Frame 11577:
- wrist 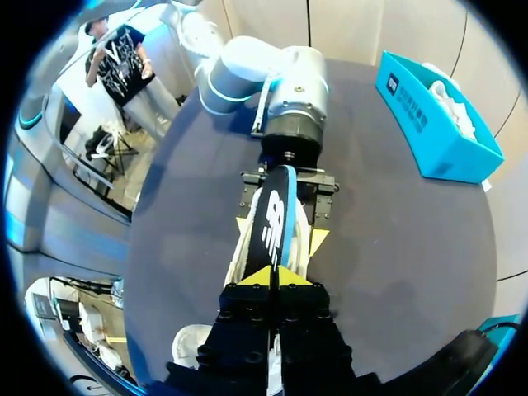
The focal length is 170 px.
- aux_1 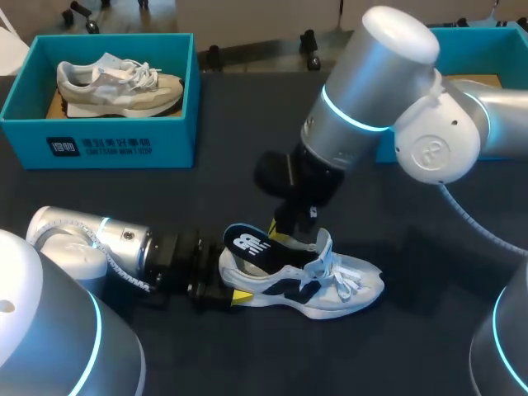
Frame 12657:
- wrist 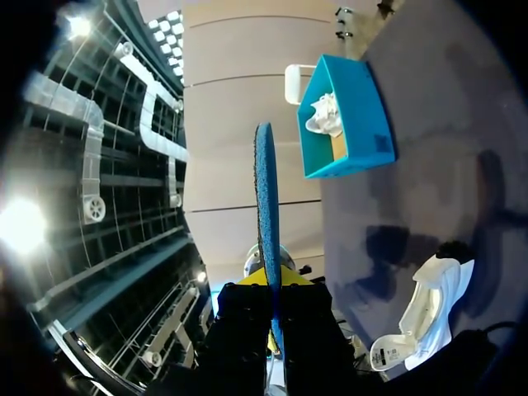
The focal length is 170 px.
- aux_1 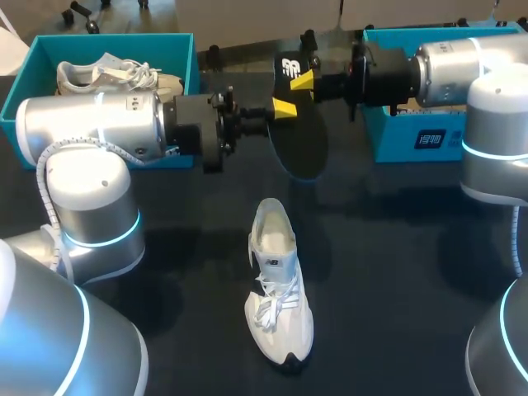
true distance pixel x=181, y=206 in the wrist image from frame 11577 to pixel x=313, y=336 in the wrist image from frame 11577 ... 0.317 m
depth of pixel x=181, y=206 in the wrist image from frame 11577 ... 0.300 m
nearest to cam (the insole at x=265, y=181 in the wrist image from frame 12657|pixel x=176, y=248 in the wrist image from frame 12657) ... the insole at x=265, y=181 in the wrist image from frame 12657
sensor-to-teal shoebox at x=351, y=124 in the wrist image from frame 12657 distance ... 0.318 m
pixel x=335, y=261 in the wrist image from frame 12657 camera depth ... 0.782 m
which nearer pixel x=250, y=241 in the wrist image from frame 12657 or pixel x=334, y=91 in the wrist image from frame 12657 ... pixel x=334, y=91 in the wrist image from frame 12657
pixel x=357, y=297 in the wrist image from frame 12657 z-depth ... 0.539 m
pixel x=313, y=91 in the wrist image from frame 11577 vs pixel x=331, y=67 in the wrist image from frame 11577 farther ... pixel x=331, y=67 in the wrist image from frame 11577
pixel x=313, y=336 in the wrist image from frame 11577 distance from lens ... 0.055 m
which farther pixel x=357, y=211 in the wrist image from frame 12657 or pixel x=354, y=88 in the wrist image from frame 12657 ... pixel x=357, y=211 in the wrist image from frame 12657
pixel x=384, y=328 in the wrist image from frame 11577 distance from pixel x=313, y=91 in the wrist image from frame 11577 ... 0.383 m
